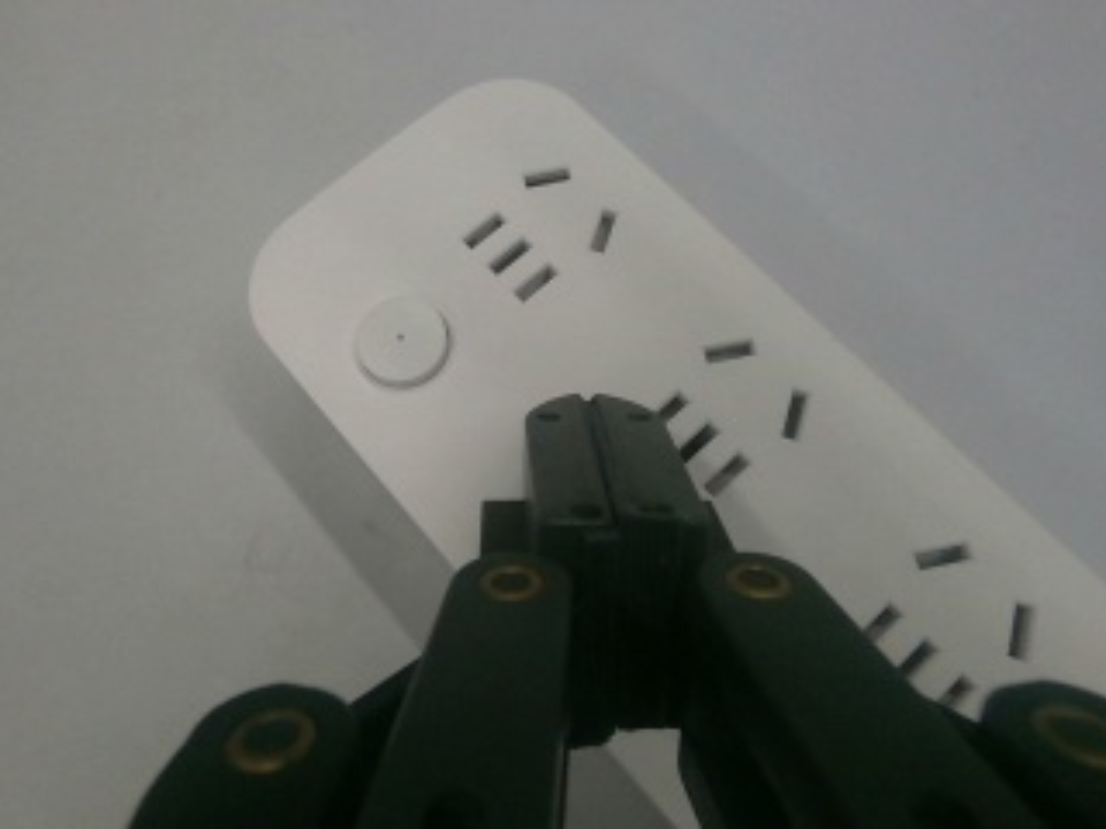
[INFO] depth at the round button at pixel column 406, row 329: 12 centimetres.
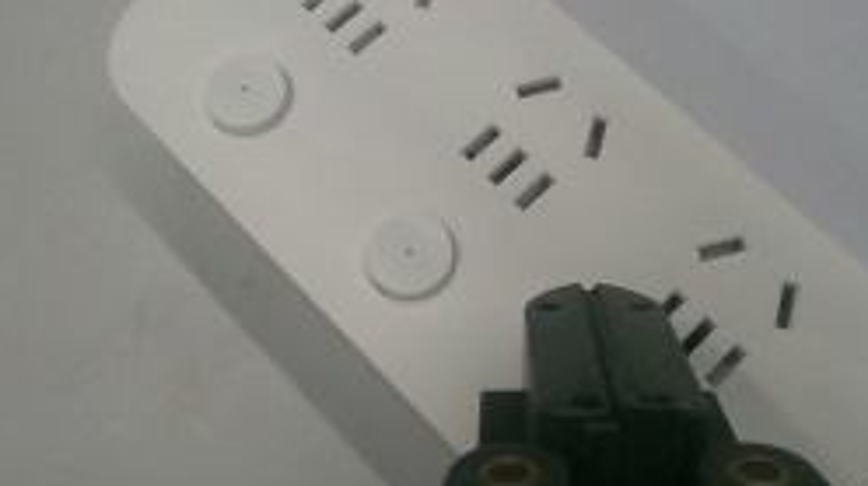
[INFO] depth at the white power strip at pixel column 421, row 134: 13 centimetres.
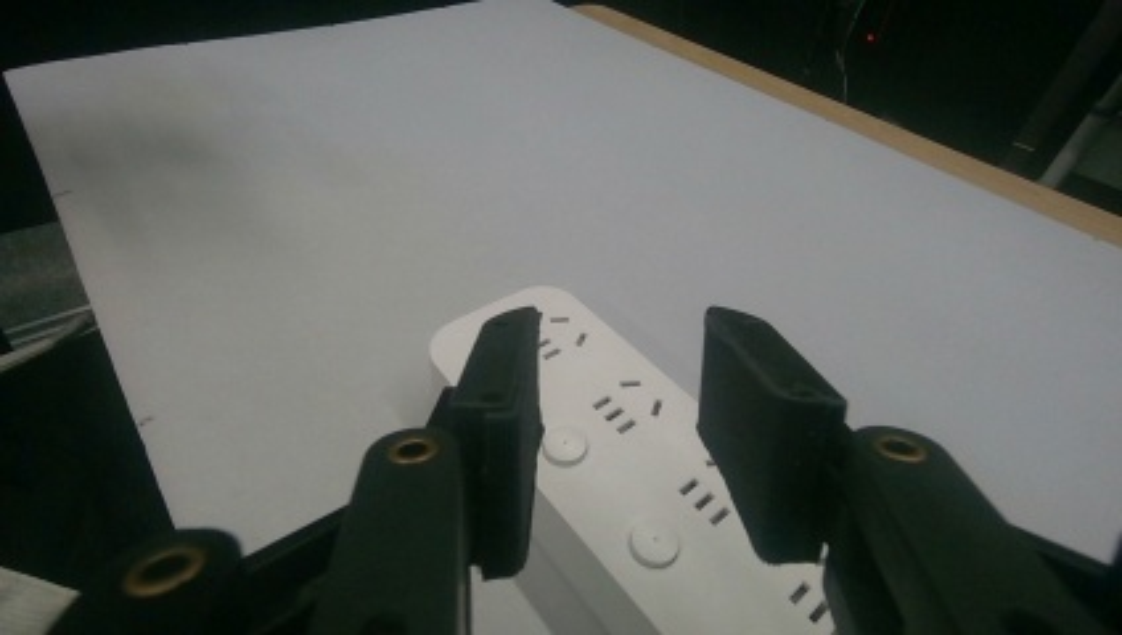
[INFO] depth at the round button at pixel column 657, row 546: 17 centimetres.
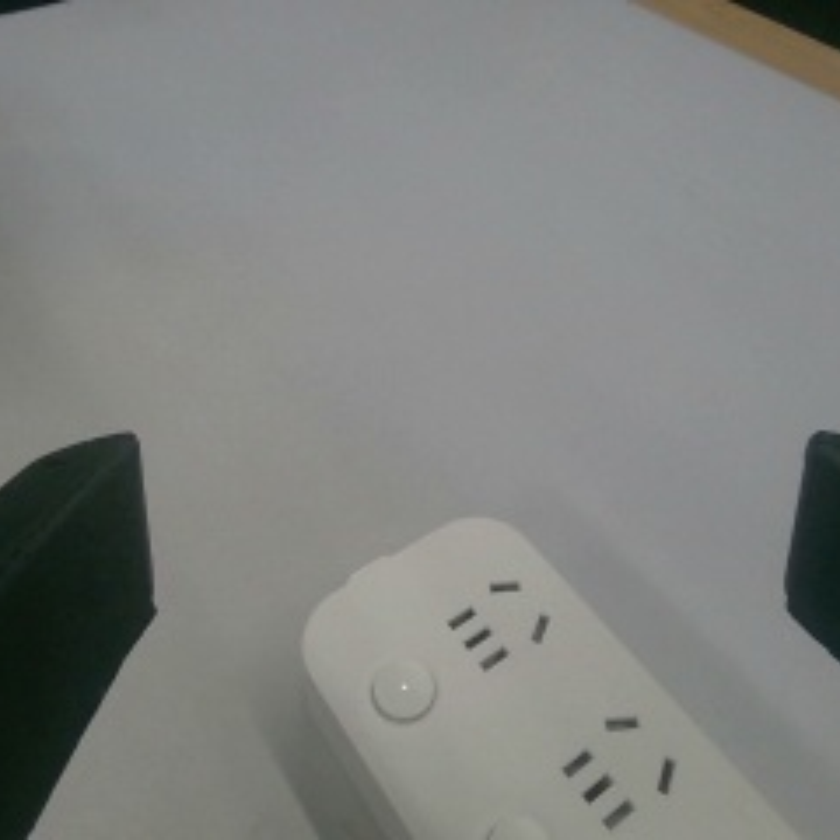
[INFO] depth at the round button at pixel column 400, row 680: 18 centimetres.
